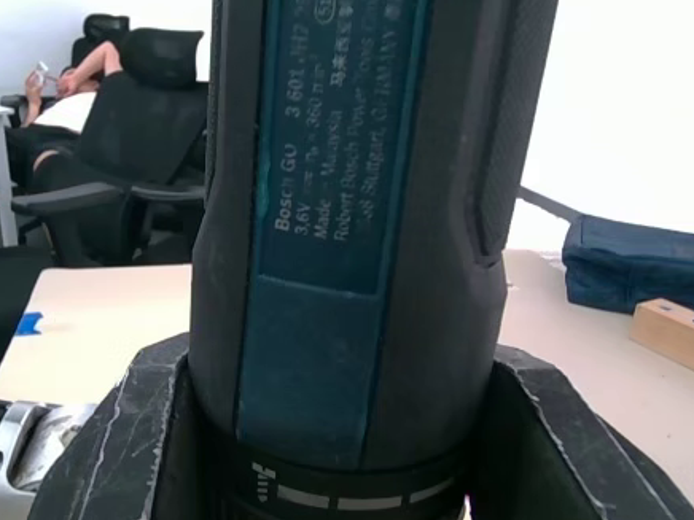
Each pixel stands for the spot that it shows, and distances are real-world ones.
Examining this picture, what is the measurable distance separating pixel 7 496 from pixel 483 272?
23.2 cm

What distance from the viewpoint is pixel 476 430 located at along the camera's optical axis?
7.8 cm

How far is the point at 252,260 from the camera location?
0.064 m

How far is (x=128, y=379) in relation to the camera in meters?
0.072

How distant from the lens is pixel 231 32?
6.1 centimetres

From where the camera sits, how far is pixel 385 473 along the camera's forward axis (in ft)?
0.225

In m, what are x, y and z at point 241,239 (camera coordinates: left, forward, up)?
(0.011, 0.064, 0.002)

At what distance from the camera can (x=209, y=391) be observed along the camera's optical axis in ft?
0.233

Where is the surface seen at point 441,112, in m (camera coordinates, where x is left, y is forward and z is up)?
(-0.009, 0.059, 0.013)

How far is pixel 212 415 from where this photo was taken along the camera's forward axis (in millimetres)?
72

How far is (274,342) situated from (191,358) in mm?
15

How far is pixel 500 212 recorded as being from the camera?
0.210 ft

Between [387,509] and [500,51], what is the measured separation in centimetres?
5.0

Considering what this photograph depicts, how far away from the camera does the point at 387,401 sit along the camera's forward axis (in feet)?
0.215

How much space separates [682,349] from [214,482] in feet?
1.749

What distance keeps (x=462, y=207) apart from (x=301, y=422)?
28 millimetres

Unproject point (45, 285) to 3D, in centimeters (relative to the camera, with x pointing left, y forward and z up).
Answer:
(29.9, 59.6, -2.5)
